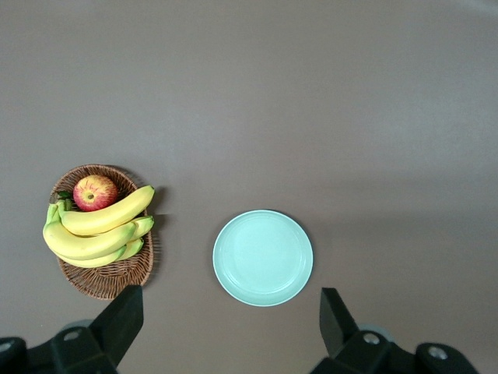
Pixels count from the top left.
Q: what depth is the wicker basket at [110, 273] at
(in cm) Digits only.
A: 63.8
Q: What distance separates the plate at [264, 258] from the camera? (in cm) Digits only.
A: 61.6
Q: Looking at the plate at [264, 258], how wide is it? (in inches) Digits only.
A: 7.9
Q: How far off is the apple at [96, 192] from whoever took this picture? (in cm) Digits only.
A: 55.5
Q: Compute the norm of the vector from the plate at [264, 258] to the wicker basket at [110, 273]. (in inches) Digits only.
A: 13.0
